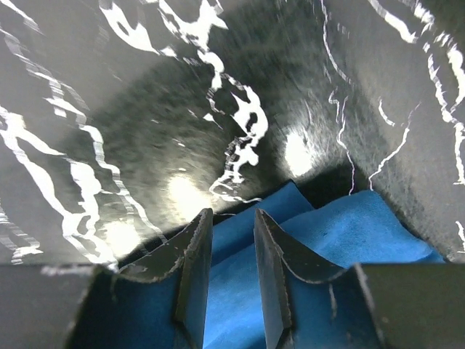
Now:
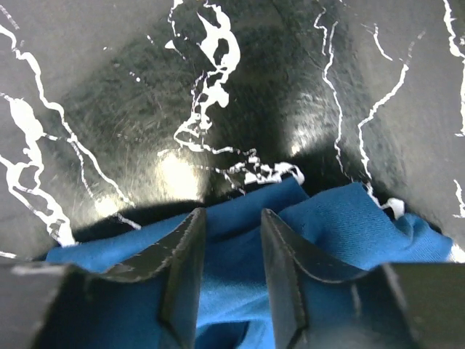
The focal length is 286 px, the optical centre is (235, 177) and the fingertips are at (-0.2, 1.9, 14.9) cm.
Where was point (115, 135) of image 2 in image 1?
[159, 189]
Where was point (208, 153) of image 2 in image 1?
[240, 202]
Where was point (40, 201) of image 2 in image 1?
[90, 244]
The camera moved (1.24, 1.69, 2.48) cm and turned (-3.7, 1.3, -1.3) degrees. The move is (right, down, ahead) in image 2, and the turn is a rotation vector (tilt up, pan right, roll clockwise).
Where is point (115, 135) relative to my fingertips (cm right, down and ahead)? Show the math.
Same point in image 1: (159, 189)
Lens distortion: small
Without the rotation = (159, 189) rotated by (3.7, -1.3, 1.3) degrees = (152, 169)
Shift in x = 152 − 115 = 37 px
Pixels from centre = 152 − 235 = -83 px
Depth = (focal length × move right − pixels from centre × move ahead) ÷ shift = (286 × 1.24 − (-83) × 2.48) ÷ 37 = (354.64 − (-205.84)) ÷ 37 = 560.48 ÷ 37 = 15.1 cm
Right of the camera = (x − centre x) × depth ÷ focal length = (115 − 235) × 15.1 ÷ 286 = -6.3 cm
Down from the camera = (y − centre y) × depth ÷ focal length = (135 − 177) × 15.1 ÷ 286 = -2.2 cm
Offset = (right, down, depth) − fingertips = (-6.3, -2.2, 15.1) − (-0.2, 1.9, 14.9) = (-6.1, -4.1, 0.2) cm
Would closing now pinch that exact spot? no
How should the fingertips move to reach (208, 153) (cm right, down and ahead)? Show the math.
Same point in image 1: (240, 202)
Lens distortion: small
Without the rotation = (240, 202) rotated by (3.7, -1.3, 1.3) degrees = (233, 184)
Shift in y = 184 − 153 = 31 px
Pixels from centre = 184 − 177 = 7 px
Depth = (focal length × move down − pixels from centre × move ahead) ÷ shift = (286 × 1.69 − 7 × 2.48) ÷ 31 = (483.34 − 17.36) ÷ 31 = 465.98 ÷ 31 = 15.0 cm
Right of the camera = (x − centre x) × depth ÷ focal length = (208 − 235) × 15.0 ÷ 286 = -1.4 cm
Down from the camera = (y − centre y) × depth ÷ focal length = (153 − 177) × 15.0 ÷ 286 = -1.3 cm
Offset = (right, down, depth) − fingertips = (-1.4, -1.3, 15.0) − (-0.2, 1.9, 14.9) = (-1.2, -3.2, 0.1) cm
Would closing now pinch that exact spot? no
